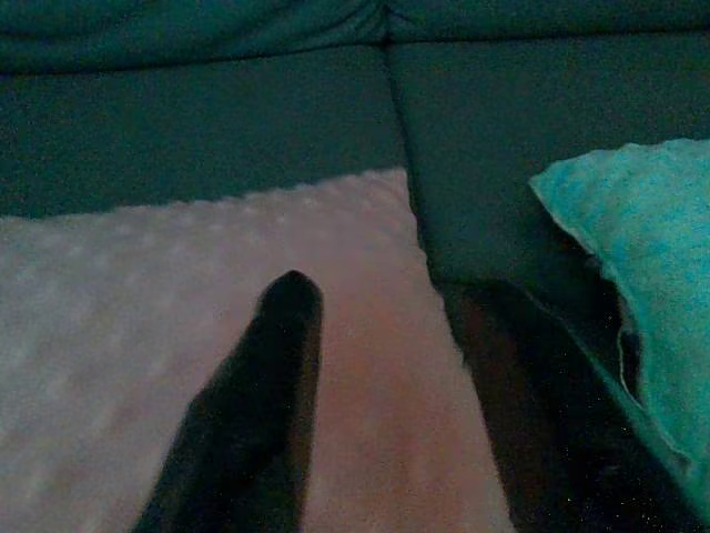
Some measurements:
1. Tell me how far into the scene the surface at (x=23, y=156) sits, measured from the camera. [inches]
11.7
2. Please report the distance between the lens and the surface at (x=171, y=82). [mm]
346
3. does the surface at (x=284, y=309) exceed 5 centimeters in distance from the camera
yep
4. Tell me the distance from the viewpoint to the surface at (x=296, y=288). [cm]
9.4
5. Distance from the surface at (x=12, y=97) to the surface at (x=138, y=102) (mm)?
91
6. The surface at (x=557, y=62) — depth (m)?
0.374
